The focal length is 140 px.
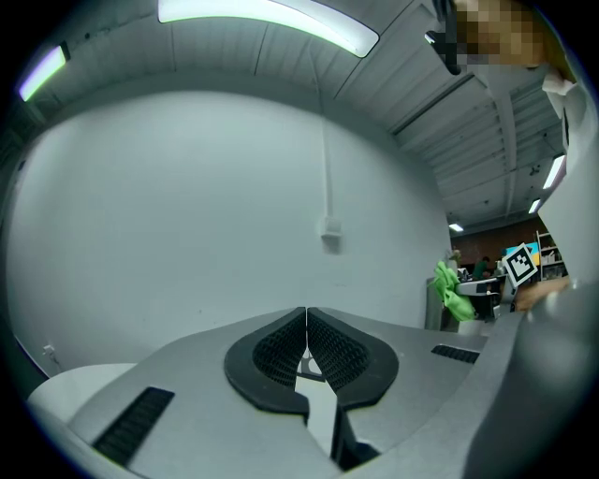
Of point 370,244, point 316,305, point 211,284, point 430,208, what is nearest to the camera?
point 211,284

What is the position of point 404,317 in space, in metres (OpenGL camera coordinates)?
(0.706, -0.540, -0.773)

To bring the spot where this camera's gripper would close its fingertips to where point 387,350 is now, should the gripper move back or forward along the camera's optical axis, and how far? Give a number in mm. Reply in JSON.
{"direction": "back", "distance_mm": 59}

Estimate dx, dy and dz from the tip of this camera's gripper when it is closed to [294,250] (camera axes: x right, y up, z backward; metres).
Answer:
(-0.040, 0.007, -0.478)

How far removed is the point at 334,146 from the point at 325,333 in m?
0.998

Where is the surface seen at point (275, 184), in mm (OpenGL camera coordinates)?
(-119, 247, -611)

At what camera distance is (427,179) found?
53.79 inches

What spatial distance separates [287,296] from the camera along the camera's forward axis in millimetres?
542

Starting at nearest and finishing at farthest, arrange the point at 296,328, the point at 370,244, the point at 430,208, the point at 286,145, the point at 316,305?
1. the point at 296,328
2. the point at 316,305
3. the point at 286,145
4. the point at 370,244
5. the point at 430,208

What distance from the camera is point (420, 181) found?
1.247 meters

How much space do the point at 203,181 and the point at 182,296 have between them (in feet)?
1.498

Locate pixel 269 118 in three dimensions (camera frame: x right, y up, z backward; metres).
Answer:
(-0.193, 0.711, -0.671)

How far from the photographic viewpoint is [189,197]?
1.537ft

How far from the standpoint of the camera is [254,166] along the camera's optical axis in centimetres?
58.9

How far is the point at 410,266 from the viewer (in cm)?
87.3

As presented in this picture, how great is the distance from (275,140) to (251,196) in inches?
14.37

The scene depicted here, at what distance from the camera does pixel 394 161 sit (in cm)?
107.7

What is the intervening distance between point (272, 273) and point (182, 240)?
14.64 inches

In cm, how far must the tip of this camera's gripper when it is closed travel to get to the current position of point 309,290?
49.6

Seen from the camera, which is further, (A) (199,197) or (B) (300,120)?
(B) (300,120)

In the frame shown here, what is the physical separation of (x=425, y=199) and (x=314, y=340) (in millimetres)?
1771

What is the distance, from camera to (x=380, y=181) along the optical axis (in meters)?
0.906

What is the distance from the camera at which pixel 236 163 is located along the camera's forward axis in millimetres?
562

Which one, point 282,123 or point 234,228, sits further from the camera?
point 282,123

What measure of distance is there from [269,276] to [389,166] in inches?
49.87

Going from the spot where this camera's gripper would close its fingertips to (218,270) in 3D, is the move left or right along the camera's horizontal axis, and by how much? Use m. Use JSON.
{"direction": "left", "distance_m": 0.314}

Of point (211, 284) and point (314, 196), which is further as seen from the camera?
point (314, 196)
